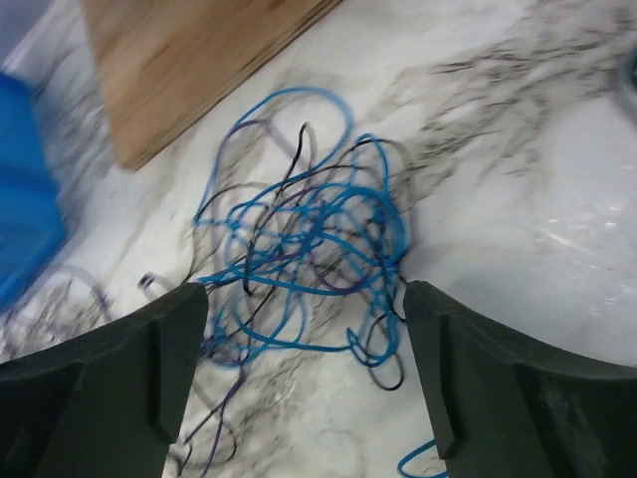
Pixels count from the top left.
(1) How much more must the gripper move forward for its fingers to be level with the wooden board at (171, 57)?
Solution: roughly 0.190 metres
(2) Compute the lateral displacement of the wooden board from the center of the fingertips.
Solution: 0.096 metres to the left
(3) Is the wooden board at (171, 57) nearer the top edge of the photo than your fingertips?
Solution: yes
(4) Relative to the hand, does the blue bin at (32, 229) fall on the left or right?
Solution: left
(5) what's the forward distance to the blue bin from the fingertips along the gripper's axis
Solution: roughly 0.111 metres
